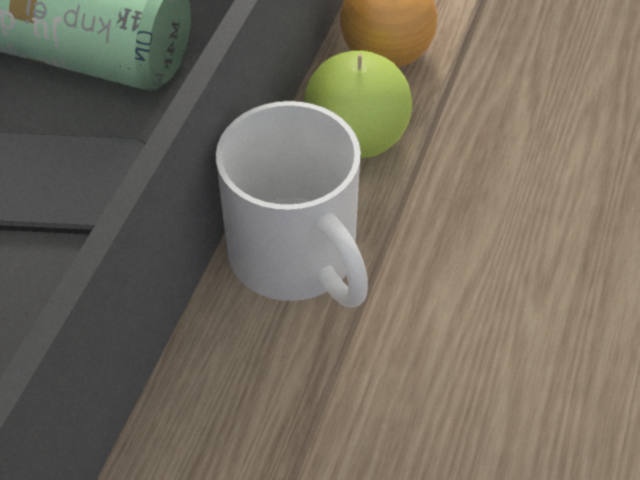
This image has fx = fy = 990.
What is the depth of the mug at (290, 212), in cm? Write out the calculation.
Actual size ≈ 10.8 cm
Edges: (284, 102), (296, 299)
Size in the image = √((296 − 284)² + (299 − 102)²) = 197 px
Distance = focal length × actual size / size in the image = 990 × 10.8 / 197 = 54.3 cm
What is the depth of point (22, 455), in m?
0.398
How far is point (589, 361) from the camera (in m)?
1.494
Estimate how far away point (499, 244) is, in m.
1.626
